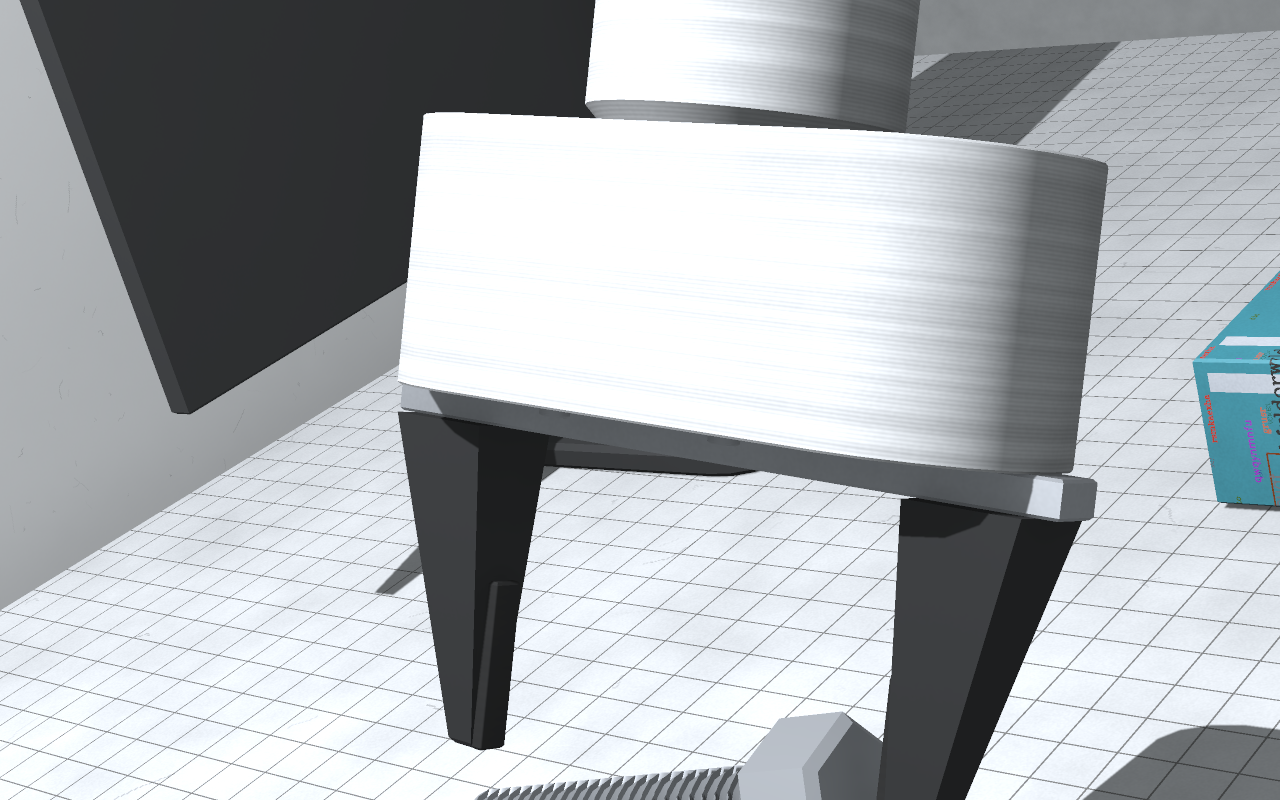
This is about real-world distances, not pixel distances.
Point (391, 456) and point (689, 314) sit about 0.533 meters from each other.
Point (223, 316) lies at roughly 0.638 meters from the camera.
Measured from the camera, point (963, 573) is 0.305 meters away.
As the crow flies, point (400, 241) to point (867, 378) is 0.416 meters.
In terms of distance to the camera, between point (400, 241) and point (689, 314) the larger belongs to point (400, 241).
Point (391, 456) appears at a camera distance of 0.837 meters.
Seen from the camera, point (867, 378) lies at a depth of 0.297 meters.
Measured from the camera, point (239, 221) is 0.642 meters away.
